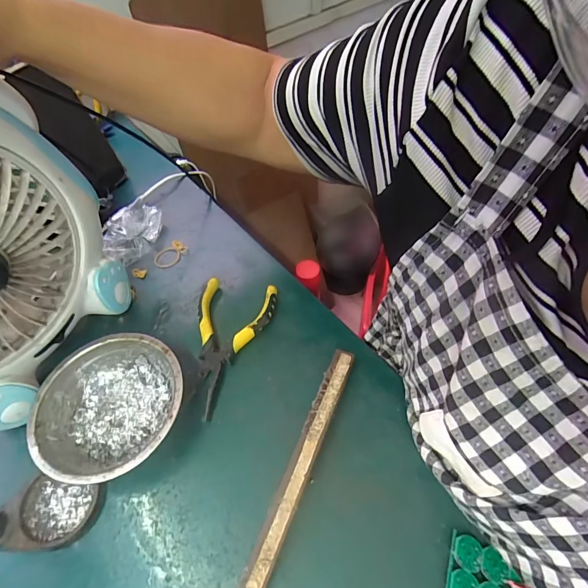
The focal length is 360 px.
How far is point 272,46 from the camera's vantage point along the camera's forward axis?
682mm

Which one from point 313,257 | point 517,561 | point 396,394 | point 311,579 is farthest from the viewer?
point 313,257

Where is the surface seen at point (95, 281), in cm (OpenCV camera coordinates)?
(-19.9, -1.2, 36.2)

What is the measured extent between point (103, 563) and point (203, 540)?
78mm

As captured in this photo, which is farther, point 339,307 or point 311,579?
point 339,307

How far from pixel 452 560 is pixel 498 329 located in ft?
0.612

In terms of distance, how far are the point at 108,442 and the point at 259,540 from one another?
0.513ft

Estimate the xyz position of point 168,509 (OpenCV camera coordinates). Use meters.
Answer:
(-0.104, 0.178, 0.300)

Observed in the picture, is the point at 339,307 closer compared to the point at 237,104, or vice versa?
the point at 237,104

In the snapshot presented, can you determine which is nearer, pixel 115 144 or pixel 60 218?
pixel 60 218

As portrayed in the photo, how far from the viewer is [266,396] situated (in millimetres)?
345

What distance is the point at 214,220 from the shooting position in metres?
0.483

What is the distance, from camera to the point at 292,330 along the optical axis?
38.2 cm

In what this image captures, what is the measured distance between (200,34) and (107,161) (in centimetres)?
34.8

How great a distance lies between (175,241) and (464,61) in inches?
14.43

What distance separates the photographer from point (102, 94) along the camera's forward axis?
286 mm

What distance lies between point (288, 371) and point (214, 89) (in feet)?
0.857

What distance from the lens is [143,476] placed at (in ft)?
1.027

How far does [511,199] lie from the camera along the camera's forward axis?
0.188 metres

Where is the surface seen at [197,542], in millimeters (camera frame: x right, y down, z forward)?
(-76, 196, 285)

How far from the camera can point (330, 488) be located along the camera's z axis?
0.987 feet

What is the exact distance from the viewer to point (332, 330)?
14.98 inches

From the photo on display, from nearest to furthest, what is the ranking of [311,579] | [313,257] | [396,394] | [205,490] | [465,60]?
1. [465,60]
2. [311,579]
3. [205,490]
4. [396,394]
5. [313,257]
